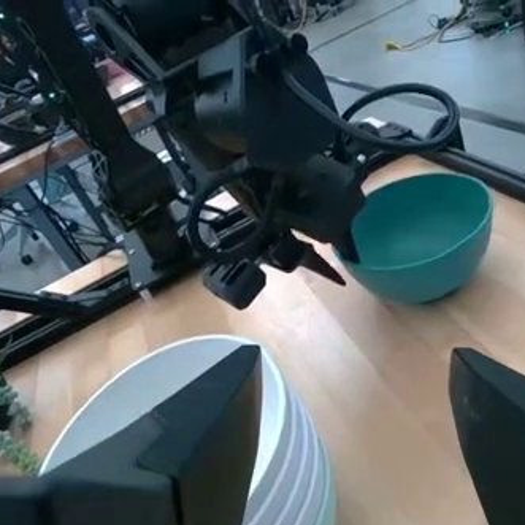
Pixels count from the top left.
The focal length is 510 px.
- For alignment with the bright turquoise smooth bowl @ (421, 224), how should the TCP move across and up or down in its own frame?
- It's 9.7 centimetres right and 7.1 centimetres down in the gripper's frame.
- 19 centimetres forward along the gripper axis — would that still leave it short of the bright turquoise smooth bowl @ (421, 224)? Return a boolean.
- true
